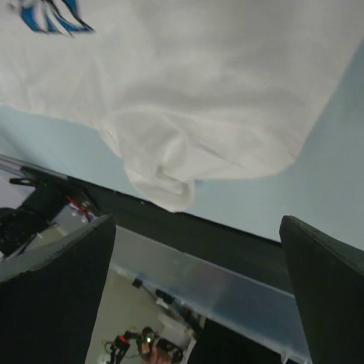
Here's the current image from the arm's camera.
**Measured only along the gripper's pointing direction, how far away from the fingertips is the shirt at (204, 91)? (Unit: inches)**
4.1

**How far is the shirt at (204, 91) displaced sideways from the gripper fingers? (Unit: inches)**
0.2 right

